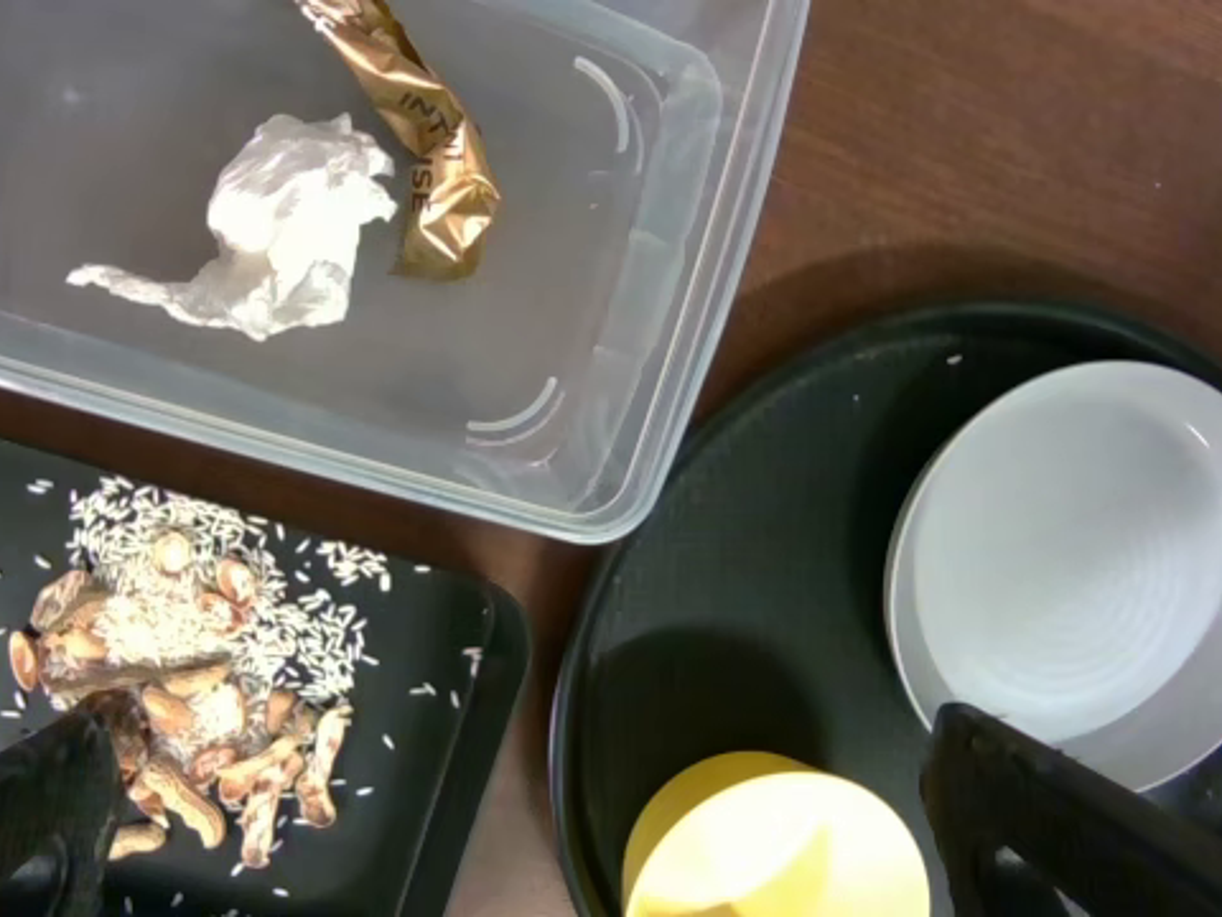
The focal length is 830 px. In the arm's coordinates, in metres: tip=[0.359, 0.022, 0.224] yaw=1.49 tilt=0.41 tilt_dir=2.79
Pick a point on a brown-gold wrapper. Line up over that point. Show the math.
Brown-gold wrapper: at (456, 199)
Going straight down, the gripper lands at: (454, 508)
Gap right in the image ≈ -0.001 m
Gap up in the image ≈ 0.111 m
Image right, in the arm's axes = (cos(yaw), sin(yaw)) = (cos(1.49), sin(1.49)) = (0.081, 0.997)
Image up, in the arm's axes = (-sin(yaw), cos(yaw)) = (-0.997, 0.081)
Move = gap right * image right + gap up * image up = -0.001 * (0.081, 0.997) + 0.111 * (-0.997, 0.081) = (-0.111, 0.008) m
Goal = tip + move = (0.359, 0.022) + (-0.111, 0.008) = (0.248, 0.030) m
Distance to move = sqrt((-0.111)^2 + 0.008^2) = 0.111 m
Lined up before moving (within 0.02 m)? 0.111 >= 0.02, so no
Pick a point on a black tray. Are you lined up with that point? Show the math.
Black tray: at (726, 658)
Going straight down, the gripper lands at: (454, 508)
Gap right in the image ≈ 0.115 m
Gap up in the image ≈ -0.064 m
Image right, in the arm's axes = (cos(yaw), sin(yaw)) = (cos(1.49), sin(1.49)) = (0.081, 0.997)
Image up, in the arm's axes = (-sin(yaw), cos(yaw)) = (-0.997, 0.081)
Move = gap right * image right + gap up * image up = 0.115 * (0.081, 0.997) + (-0.064) * (-0.997, 0.081) = (0.073, 0.109) m
Goal = tip + move = (0.359, 0.022) + (0.073, 0.109) = (0.432, 0.131) m
Distance to move = sqrt(0.073^2 + 0.109^2) = 0.131 m
Lined up (within 0.02 m)? 0.131 >= 0.02, so no
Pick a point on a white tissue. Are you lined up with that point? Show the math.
White tissue: at (299, 194)
Going straight down, the gripper lands at: (454, 508)
Gap right in the image ≈ -0.052 m
Gap up in the image ≈ 0.106 m
Image right, in the arm's axes = (cos(yaw), sin(yaw)) = (cos(1.49), sin(1.49)) = (0.081, 0.997)
Image up, in the arm's axes = (-sin(yaw), cos(yaw)) = (-0.997, 0.081)
Move = gap right * image right + gap up * image up = -0.052 * (0.081, 0.997) + 0.106 * (-0.997, 0.081) = (-0.110, -0.043) m
Goal = tip + move = (0.359, 0.022) + (-0.110, -0.043) = (0.249, -0.021) m
Distance to move = sqrt((-0.110)^2 + (-0.043)^2) = 0.118 m
Lined up (within 0.02 m)? 0.118 >= 0.02, so no
